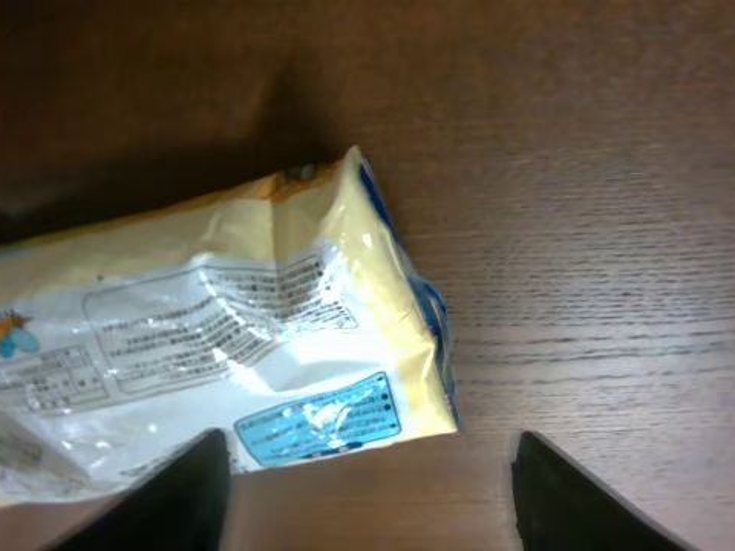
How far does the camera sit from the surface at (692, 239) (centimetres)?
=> approx. 17.7 cm
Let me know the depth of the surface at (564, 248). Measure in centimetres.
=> approx. 18.1 cm
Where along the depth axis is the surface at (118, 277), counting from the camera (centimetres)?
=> approx. 12.3 cm
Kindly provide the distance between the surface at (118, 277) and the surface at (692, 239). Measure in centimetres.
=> approx. 18.7 cm
